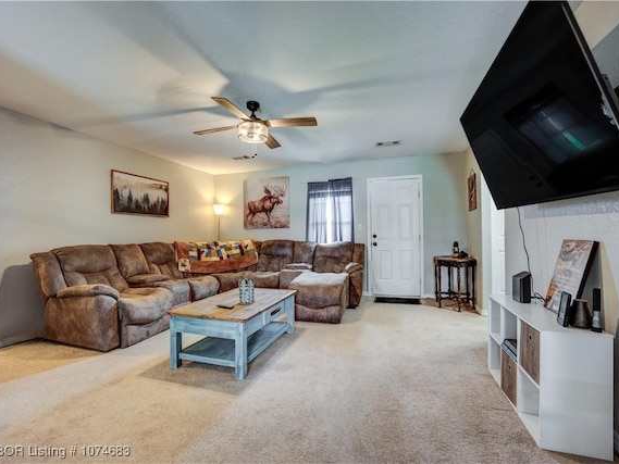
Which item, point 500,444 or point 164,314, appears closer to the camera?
point 500,444

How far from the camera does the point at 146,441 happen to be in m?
1.39

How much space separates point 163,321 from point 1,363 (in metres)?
1.21

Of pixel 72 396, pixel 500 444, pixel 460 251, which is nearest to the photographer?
pixel 500 444

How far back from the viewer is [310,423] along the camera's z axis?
1.51m

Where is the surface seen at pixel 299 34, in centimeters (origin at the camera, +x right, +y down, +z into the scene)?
(-6, -126, 172)

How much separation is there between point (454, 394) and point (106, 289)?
117 inches

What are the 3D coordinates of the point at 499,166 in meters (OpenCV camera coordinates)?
(1.32, -0.45, 1.88)

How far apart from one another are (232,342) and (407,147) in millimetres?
3524

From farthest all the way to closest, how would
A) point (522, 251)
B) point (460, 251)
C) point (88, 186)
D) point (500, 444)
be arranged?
1. point (460, 251)
2. point (88, 186)
3. point (522, 251)
4. point (500, 444)

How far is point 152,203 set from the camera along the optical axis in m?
4.26

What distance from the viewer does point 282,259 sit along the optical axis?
4792mm

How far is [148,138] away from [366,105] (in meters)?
2.81

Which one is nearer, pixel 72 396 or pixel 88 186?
pixel 72 396

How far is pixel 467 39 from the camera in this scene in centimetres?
177

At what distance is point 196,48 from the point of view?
72.9 inches

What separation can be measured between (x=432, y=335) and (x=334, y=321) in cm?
105

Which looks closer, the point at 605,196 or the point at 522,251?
the point at 605,196

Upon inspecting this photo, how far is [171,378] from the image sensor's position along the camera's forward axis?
6.54 feet

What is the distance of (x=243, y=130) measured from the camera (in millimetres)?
2426

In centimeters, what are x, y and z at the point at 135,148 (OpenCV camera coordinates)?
(-254, -122, 395)

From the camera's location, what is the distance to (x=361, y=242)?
477 centimetres

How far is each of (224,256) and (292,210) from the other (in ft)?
4.97
